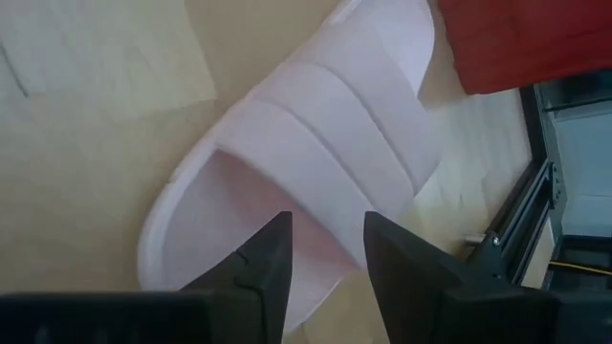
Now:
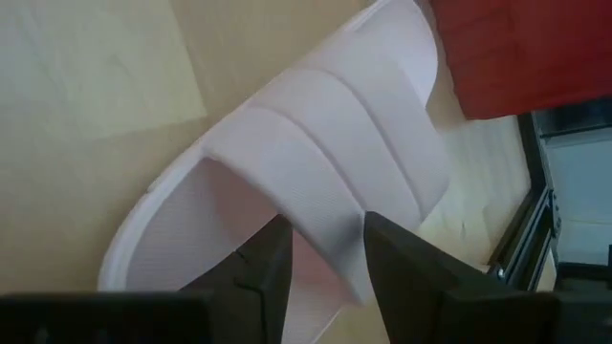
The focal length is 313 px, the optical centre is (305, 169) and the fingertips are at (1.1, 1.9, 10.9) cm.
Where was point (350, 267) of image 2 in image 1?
[349, 237]
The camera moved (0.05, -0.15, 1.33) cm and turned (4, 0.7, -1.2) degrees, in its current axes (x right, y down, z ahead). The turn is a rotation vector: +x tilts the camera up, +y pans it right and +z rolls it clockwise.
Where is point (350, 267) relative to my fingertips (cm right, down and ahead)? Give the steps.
In image 1: (349, 237)
Lens distortion: small
Without the rotation = (349, 237) rotated by (-4, -0.7, 1.2) degrees = (344, 261)
Parallax in x = 344 − 350 = -6 px, too small to triangulate
Depth ≈ 11.0 cm
Right of the camera = (x − centre x) × depth ÷ focal length = (350 − 305) × 11.0 ÷ 313 = 1.6 cm
Down from the camera = (y − centre y) × depth ÷ focal length = (267 − 169) × 11.0 ÷ 313 = 3.4 cm
From the fingertips = (right, down, depth) − fingertips = (1.6, 3.4, 11.0) − (1.1, 1.9, 10.9) = (0.5, 1.5, 0.1) cm
Between the fingers? maybe
